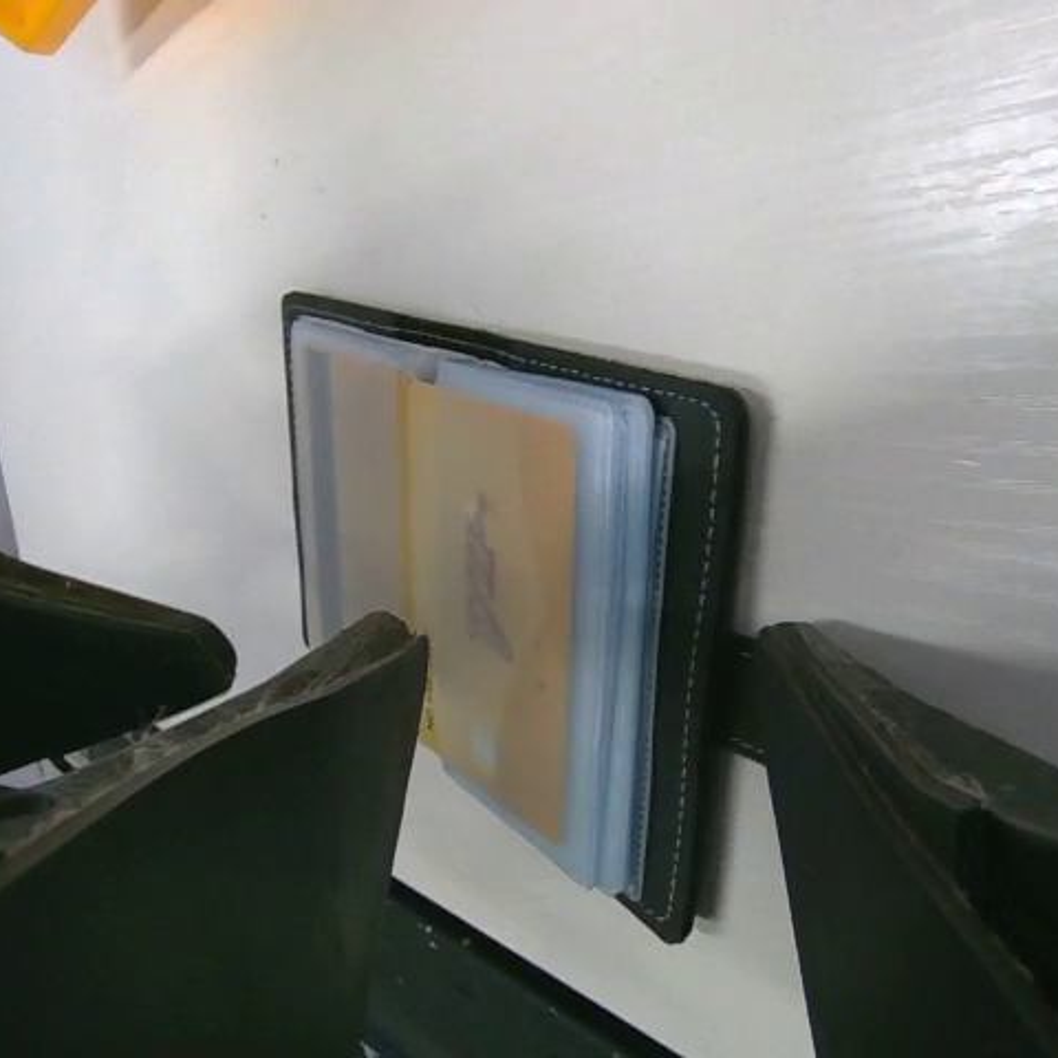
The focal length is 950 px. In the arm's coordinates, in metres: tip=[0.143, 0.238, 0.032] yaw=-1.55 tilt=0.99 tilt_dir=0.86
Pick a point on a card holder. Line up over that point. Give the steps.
Card holder: pixel (697, 408)
Where the gripper would land: (682, 609)
Offset right in the image ≈ 0.000 m
Offset up in the image ≈ 0.035 m
Image right, in the arm's axes = (cos(yaw), sin(yaw)) = (cos(-1.55), sin(-1.55)) = (0.021, -1.000)
Image up, in the arm's axes = (-sin(yaw), cos(yaw)) = (1.000, 0.021)
Move = offset right × image right + offset up × image up = 0.000 × (0.021, -1.000) + 0.035 × (1.000, 0.021) = (0.035, 0.001) m
Target = tip + move = (0.143, 0.238) + (0.035, 0.001) = (0.178, 0.239) m
Length of the move = √(0.035² + 0.001²) = 0.035 m
Lined up before the move (within 0.02 m)? 0.035 ≥ 0.02, so no
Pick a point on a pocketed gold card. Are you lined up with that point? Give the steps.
Pocketed gold card: pixel (490, 472)
Where the gripper would land: (682, 609)
Offset right in the image ≈ -0.052 m
Offset up in the image ≈ 0.016 m
Image right, in the arm's axes = (cos(yaw), sin(yaw)) = (cos(-1.55), sin(-1.55)) = (0.021, -1.000)
Image up, in the arm's axes = (-sin(yaw), cos(yaw)) = (1.000, 0.021)
Move = offset right × image right + offset up × image up = -0.052 × (0.021, -1.000) + 0.016 × (1.000, 0.021) = (0.015, 0.052) m
Target = tip + move = (0.143, 0.238) + (0.015, 0.052) = (0.158, 0.290) m
Length of the move = √(0.015² + 0.052²) = 0.054 m
Lined up (within 0.02 m)? 0.054 ≥ 0.02, so no
